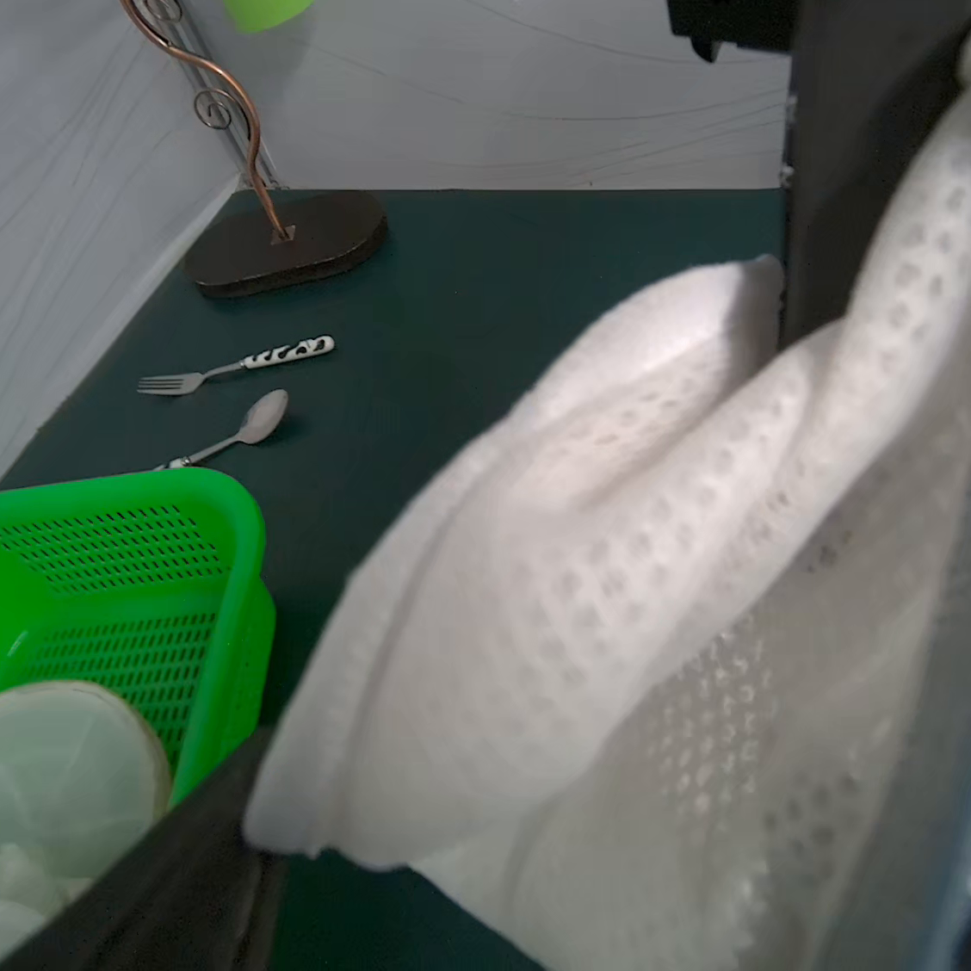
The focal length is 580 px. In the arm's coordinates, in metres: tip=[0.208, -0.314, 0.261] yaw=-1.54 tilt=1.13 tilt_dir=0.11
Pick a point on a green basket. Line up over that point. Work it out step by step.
Green basket: pixel (99, 581)
Where the gripper would land: (608, 860)
Offset right in the picture ≈ -0.334 m
Offset up in the picture ≈ 0.151 m
Picture right, in the arm's axes = (cos(yaw), sin(yaw)) = (cos(-1.54), sin(-1.54)) = (0.031, -1.000)
Picture up, in the arm's axes = (-sin(yaw), cos(yaw)) = (1.000, 0.031)
Move = offset right · picture right + offset up · picture up = -0.334 · (0.031, -1.000) + 0.151 · (1.000, 0.031) = (0.141, 0.339) m
Target = tip + move = (0.208, -0.314) + (0.141, 0.339) = (0.349, 0.025) m
Distance to move = √(0.141² + 0.339²) = 0.367 m
Lined up before moving (within 0.02 m)? 0.367 ≥ 0.02, so no
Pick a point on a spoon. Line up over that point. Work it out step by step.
Spoon: pixel (265, 413)
Where the gripper would land: (608, 860)
Offset right in the picture ≈ -0.257 m
Offset up in the picture ≈ 0.290 m
Picture right, in the arm's axes = (cos(yaw), sin(yaw)) = (cos(-1.54), sin(-1.54)) = (0.031, -1.000)
Picture up, in the arm's axes = (-sin(yaw), cos(yaw)) = (1.000, 0.031)
Move = offset right · picture right + offset up · picture up = -0.257 · (0.031, -1.000) + 0.290 · (1.000, 0.031) = (0.282, 0.266) m
Target = tip + move = (0.208, -0.314) + (0.282, 0.266) = (0.490, -0.048) m
Distance to move = √(0.282² + 0.266²) = 0.388 m
Lined up before moving (within 0.02 m)? 0.388 ≥ 0.02, so no
